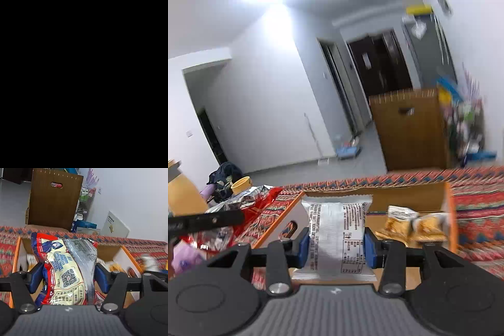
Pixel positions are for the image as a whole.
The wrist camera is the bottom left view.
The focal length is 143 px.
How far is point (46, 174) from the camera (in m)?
0.999
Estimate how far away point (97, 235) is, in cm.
61.4
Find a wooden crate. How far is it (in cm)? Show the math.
Pixel: (55, 195)
Endpoints: (49, 226), (58, 170)
Span in the image = √((58 − 49)² + (226 − 170)²) = 57 px
Physical span ≈ 45.1 cm
Distance = focal length × physical span ÷ span in the image = 143 × 45.1 ÷ 57 = 113.1 cm
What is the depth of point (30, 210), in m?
1.057
